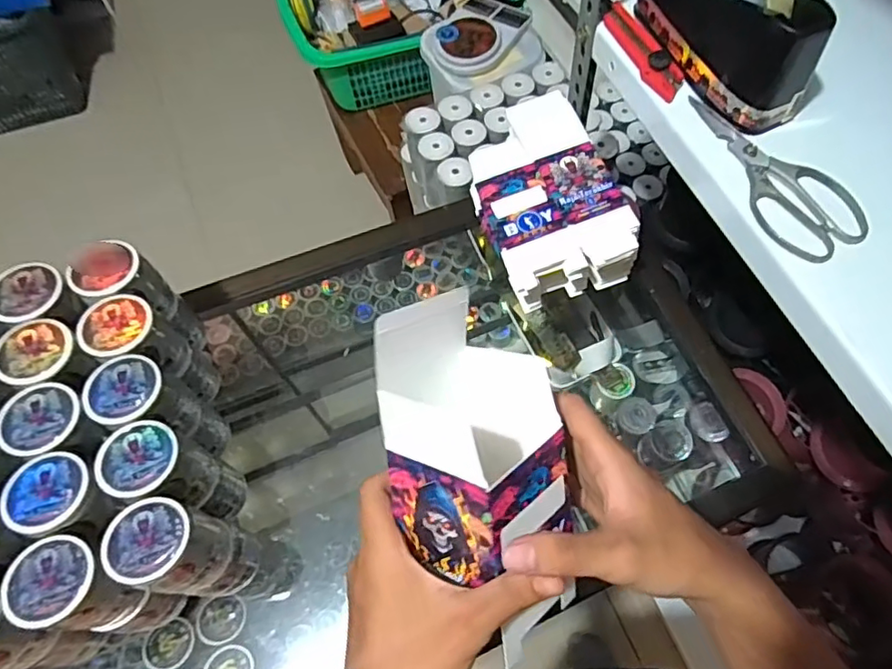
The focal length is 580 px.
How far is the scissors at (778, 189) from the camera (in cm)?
51.7
